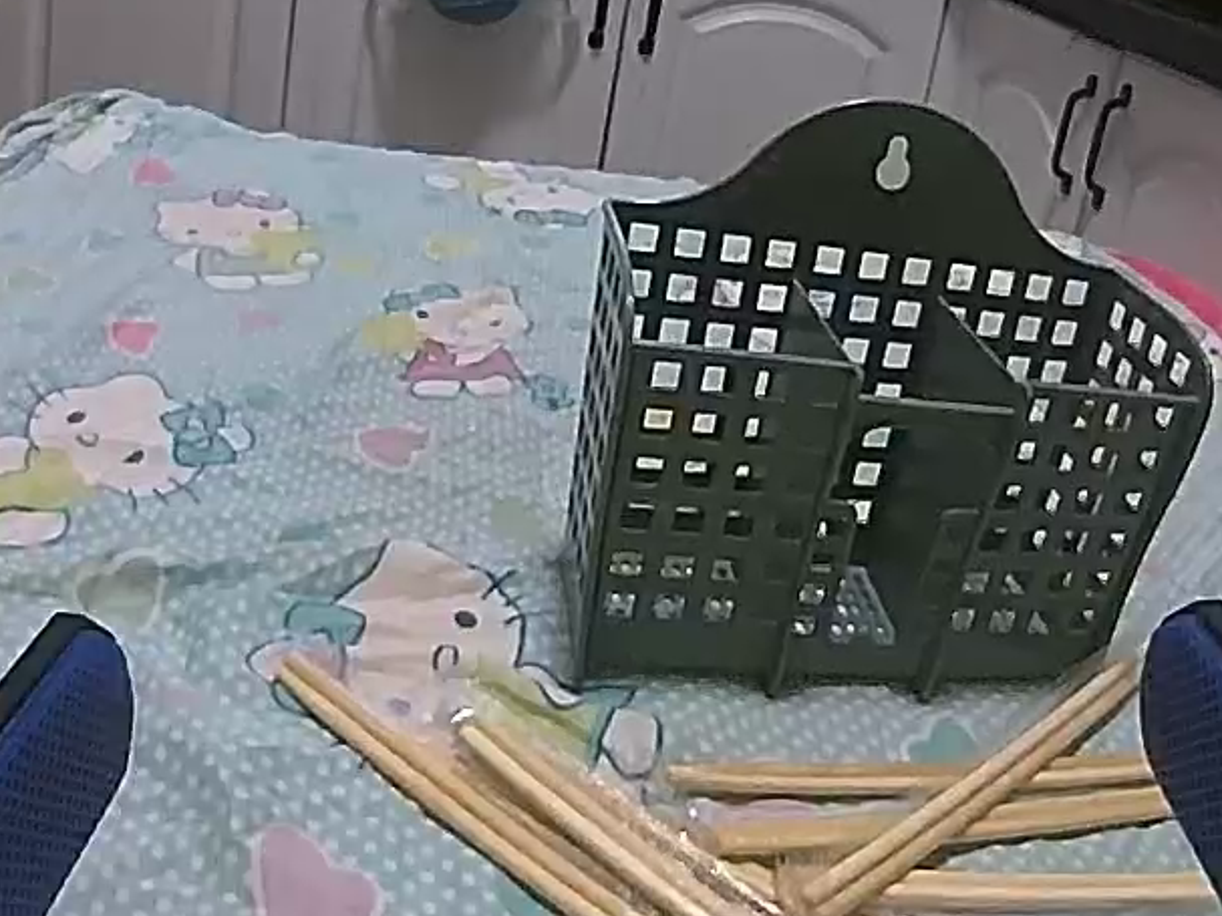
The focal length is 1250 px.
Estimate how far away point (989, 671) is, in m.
0.372
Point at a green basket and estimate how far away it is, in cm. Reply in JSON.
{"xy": [882, 437], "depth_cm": 34.5}
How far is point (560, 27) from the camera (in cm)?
152.0
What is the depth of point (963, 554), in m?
0.350
